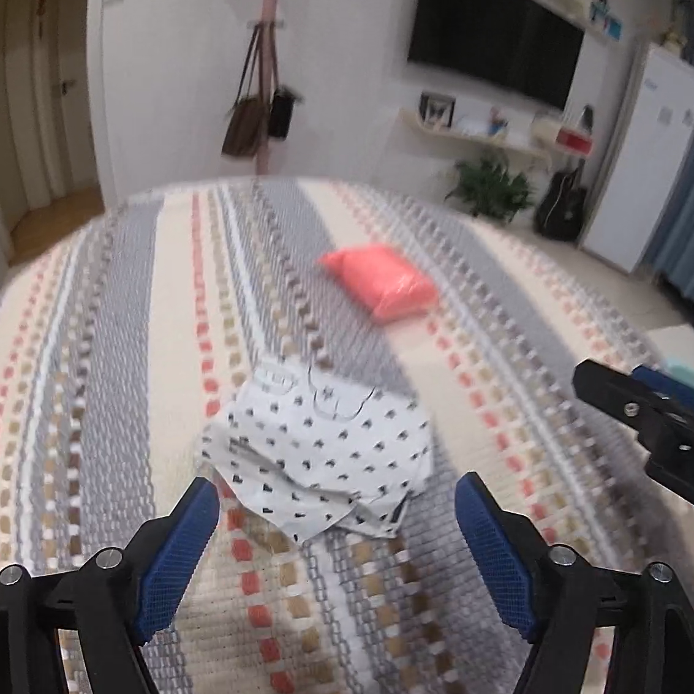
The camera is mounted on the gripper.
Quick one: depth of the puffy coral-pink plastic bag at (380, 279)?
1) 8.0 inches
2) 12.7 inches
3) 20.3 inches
1)
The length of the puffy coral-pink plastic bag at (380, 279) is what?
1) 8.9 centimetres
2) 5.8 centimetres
2)
